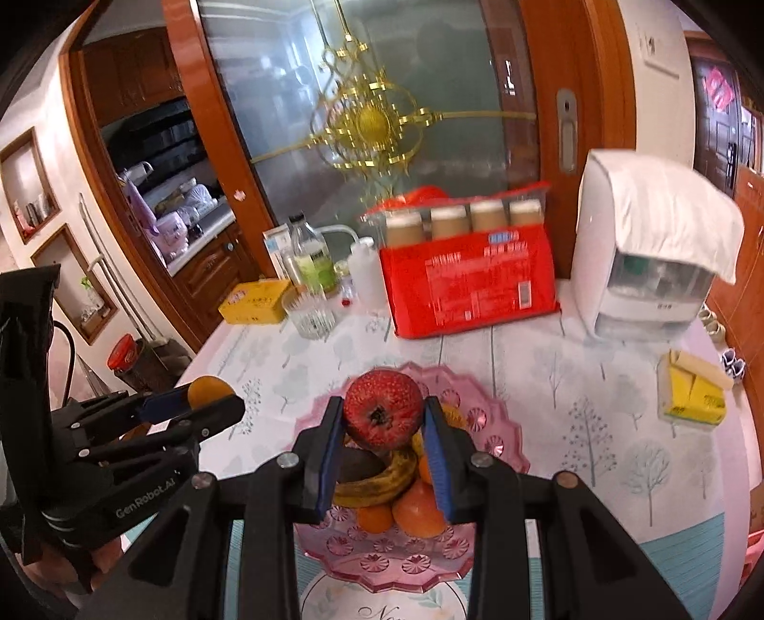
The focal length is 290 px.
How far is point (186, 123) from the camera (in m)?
1.352
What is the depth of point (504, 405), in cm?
30.2
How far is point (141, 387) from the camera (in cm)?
109.3
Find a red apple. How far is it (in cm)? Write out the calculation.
Pixel: (383, 409)
Edges: (380, 450), (386, 368)
Apparent size = √((386 − 380)² + (450 − 368)²) = 82 px
Real size ≈ 3.2 cm
Depth = focal length × real size ÷ apparent size = 290 × 3.2 ÷ 82 = 11.3 cm
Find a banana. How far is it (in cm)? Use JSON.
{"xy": [372, 491], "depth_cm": 25.6}
